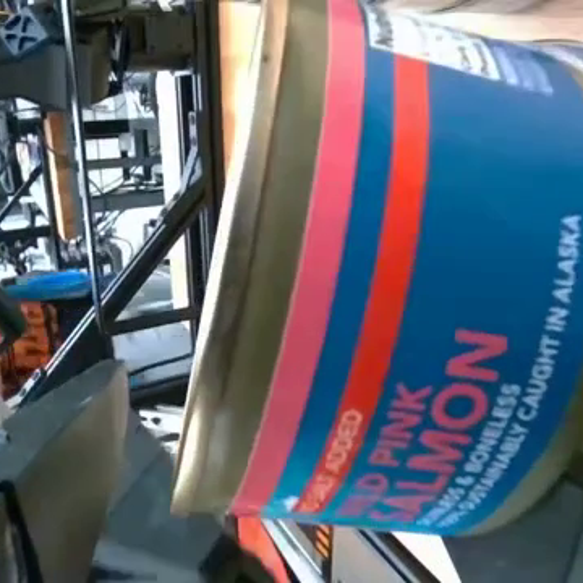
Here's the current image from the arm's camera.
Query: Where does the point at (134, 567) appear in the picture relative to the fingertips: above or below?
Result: Below.
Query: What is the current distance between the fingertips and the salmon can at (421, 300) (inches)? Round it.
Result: Approx. 2 in.
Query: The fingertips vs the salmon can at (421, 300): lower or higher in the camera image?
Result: Lower.
